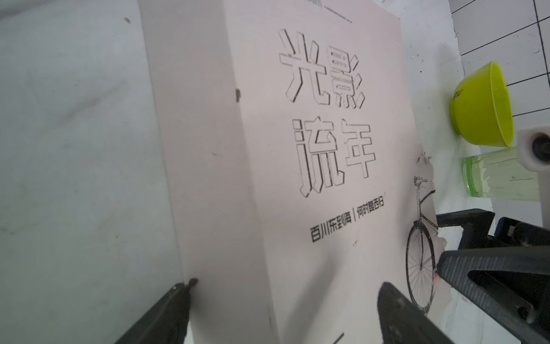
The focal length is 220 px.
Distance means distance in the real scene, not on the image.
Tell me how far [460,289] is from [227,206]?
15.3 cm

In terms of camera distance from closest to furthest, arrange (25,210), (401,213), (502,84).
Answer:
(25,210) < (401,213) < (502,84)

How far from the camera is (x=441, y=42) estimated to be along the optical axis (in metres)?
0.327

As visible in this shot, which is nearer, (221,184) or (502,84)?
(221,184)

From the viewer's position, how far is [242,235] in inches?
3.35

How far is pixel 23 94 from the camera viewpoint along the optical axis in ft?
0.244

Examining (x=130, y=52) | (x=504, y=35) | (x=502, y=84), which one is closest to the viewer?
(x=130, y=52)

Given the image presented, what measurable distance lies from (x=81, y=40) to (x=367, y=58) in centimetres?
15.4

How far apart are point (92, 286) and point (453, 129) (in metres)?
0.418

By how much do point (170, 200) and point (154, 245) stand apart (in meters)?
0.018

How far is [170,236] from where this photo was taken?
0.095 m

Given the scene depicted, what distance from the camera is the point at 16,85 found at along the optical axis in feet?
0.241

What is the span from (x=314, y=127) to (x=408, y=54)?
0.755 ft

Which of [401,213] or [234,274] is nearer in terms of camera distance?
[234,274]

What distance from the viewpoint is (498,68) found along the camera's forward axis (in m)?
0.312

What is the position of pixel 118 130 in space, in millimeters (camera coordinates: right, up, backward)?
(-63, 16, -88)

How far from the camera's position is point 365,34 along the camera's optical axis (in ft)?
0.491

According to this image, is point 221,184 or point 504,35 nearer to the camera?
point 221,184

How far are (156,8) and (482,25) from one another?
23.10 inches

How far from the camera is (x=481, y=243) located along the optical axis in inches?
7.49

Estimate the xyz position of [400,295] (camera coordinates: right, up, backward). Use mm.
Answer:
(48, -44, -84)

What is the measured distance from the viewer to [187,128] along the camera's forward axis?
0.092 meters

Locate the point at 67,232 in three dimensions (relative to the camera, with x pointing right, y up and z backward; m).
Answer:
(-0.073, -0.020, -0.077)
